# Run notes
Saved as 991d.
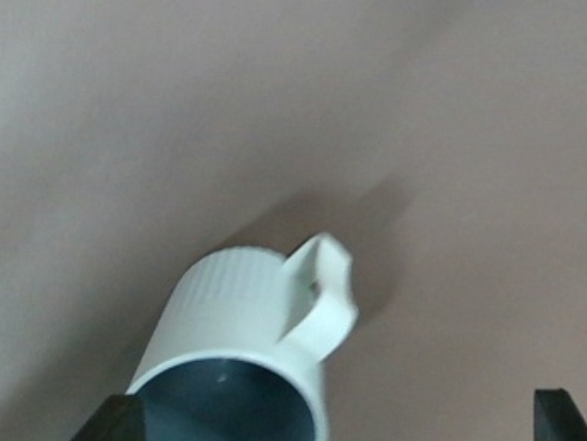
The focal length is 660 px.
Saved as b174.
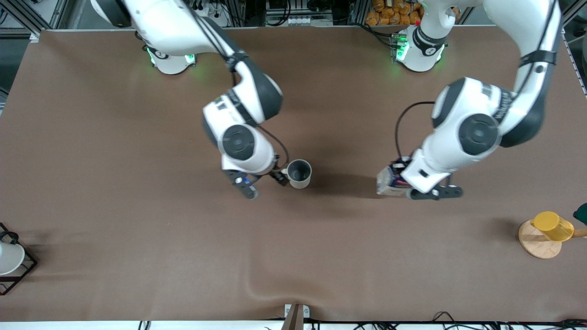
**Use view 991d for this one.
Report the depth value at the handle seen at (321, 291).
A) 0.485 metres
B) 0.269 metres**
B

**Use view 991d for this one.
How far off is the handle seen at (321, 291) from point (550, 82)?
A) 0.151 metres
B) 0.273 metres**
A

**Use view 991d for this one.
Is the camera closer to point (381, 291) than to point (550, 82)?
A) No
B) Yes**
A

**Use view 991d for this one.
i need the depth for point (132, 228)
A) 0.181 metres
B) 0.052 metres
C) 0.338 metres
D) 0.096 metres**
C

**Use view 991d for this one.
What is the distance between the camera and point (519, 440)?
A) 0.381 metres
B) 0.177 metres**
A

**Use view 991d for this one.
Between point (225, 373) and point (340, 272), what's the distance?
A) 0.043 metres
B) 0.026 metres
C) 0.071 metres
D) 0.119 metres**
C

